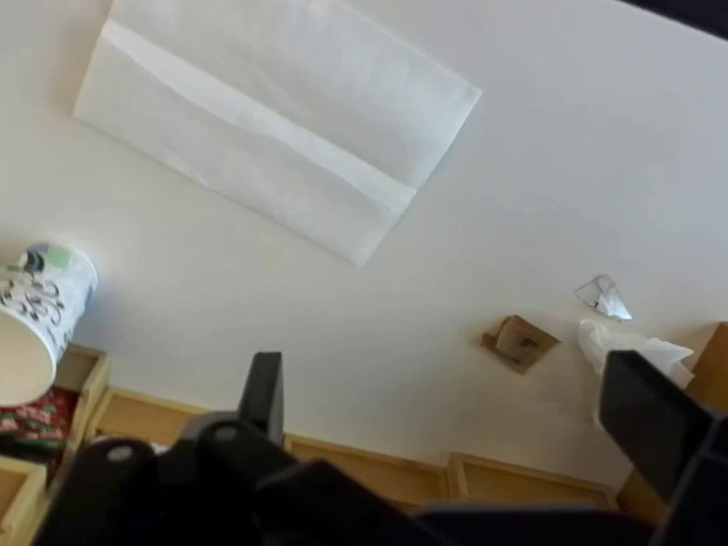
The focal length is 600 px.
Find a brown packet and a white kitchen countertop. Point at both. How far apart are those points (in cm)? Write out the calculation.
Brown packet: pixel (519, 343), depth: about 49.1 cm
White kitchen countertop: pixel (247, 318), depth: about 49.7 cm
Difference across the image: about 22.5 cm
Depth difference = 49.7 - 49.1 = 0.6 cm
Total distance = sqrt(difference across the image^2 + depth difference^2) = sqrt(22.5^2 + 0.6^2) = 22.5 cm
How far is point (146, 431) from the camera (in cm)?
50.9
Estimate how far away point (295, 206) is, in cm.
44.3
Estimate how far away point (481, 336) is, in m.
0.496
